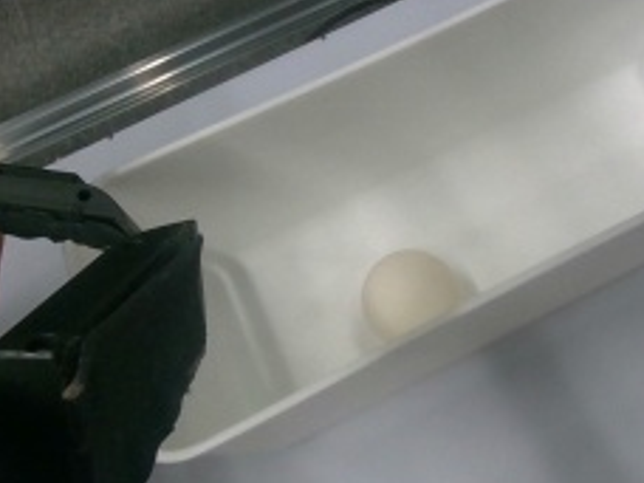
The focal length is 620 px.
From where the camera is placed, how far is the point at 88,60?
4.315 ft

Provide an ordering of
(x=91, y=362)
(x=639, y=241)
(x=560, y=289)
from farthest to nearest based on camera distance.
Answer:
(x=560, y=289) → (x=639, y=241) → (x=91, y=362)

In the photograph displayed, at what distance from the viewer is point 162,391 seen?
7.9 cm

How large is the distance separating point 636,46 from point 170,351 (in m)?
0.273

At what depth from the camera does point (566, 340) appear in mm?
254

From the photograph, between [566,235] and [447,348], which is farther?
[566,235]

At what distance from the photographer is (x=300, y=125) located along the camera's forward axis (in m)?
0.229

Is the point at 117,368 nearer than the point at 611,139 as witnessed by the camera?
Yes

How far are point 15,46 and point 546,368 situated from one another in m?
1.423

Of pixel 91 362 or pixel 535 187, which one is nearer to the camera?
pixel 91 362

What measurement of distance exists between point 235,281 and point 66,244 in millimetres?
97

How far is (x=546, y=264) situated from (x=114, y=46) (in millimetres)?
1306

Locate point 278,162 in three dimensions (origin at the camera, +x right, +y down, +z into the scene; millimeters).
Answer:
(-16, -31, 245)

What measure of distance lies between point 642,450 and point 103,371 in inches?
9.25

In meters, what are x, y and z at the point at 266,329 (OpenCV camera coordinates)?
(-0.024, 0.040, 0.287)

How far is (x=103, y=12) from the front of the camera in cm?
134.4

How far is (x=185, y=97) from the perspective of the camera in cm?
123.1

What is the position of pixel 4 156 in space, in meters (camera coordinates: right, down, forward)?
(-0.620, -0.168, 1.279)

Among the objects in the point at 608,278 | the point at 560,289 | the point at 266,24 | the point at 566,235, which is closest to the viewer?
the point at 560,289

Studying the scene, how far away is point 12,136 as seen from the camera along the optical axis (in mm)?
1294

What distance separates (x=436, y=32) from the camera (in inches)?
8.33

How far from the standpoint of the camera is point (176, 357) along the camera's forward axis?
0.267 feet

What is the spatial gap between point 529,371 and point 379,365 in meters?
0.098
